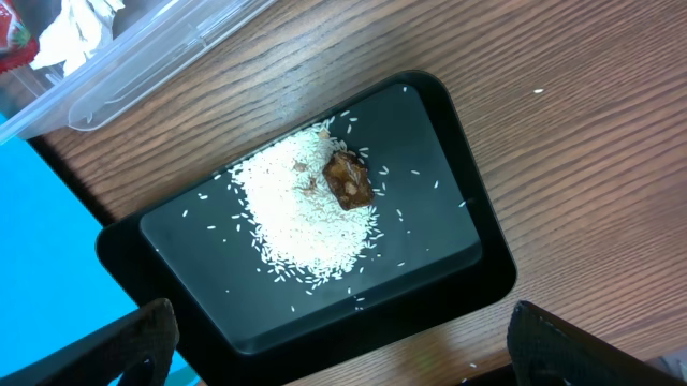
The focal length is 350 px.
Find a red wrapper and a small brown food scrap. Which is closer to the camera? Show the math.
Red wrapper: at (27, 46), depth ≈ 21.9 cm
Small brown food scrap: at (345, 172), depth ≈ 24.9 cm
Depths: 21.9 < 24.9
Closer to the camera: red wrapper
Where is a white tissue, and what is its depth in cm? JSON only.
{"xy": [77, 33], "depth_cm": 21.4}
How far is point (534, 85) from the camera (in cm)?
25.0
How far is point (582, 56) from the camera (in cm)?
24.3
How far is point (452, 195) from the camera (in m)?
0.28
